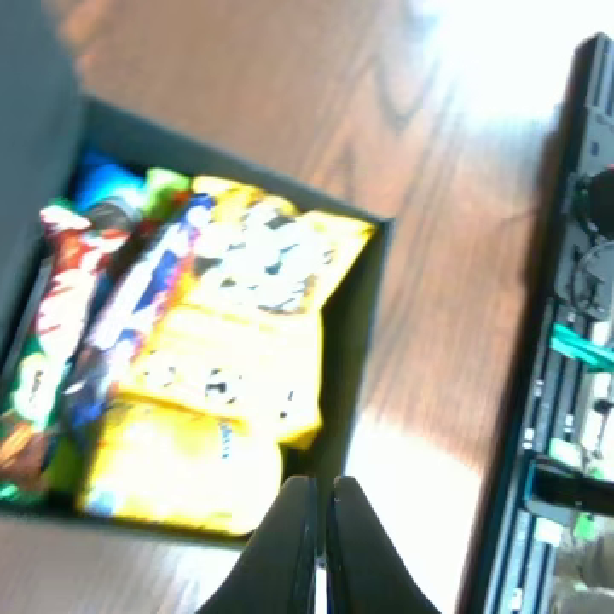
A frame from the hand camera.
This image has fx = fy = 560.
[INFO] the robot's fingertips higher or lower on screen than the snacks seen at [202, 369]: Lower.
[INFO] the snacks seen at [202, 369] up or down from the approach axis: Down.
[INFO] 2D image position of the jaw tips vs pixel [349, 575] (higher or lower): Higher.
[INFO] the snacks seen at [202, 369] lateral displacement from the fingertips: Left by 6.1 centimetres.
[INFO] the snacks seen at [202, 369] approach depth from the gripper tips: 17.9 centimetres.
